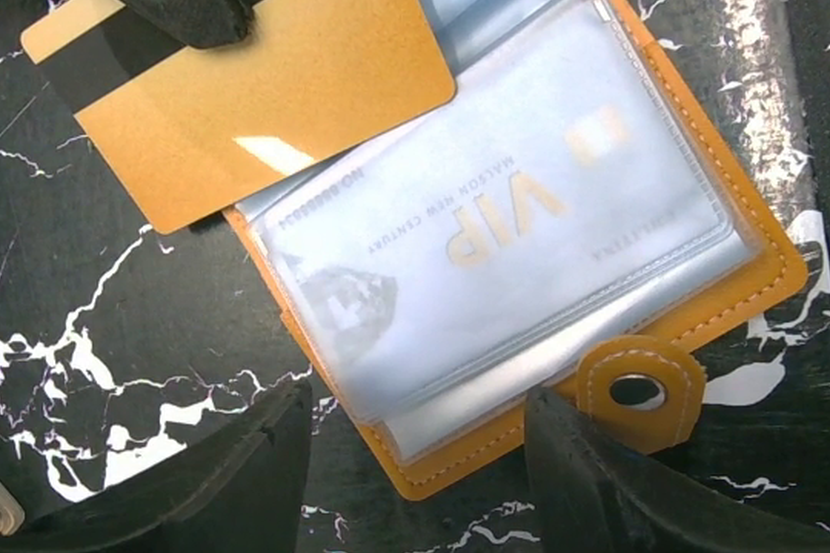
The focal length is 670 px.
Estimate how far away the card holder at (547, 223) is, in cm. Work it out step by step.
Physical size: about 9.9 cm
Edges: (330, 387), (712, 128)
Size in pixels = sqrt((712 - 330)^2 + (387 - 128)^2) = 462 px
Distance = focal length * physical size / size in pixels = 670 * 9.9 / 462 = 14.4 cm
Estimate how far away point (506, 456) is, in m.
0.160
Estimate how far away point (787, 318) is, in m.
0.138
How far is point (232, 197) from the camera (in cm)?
15.5
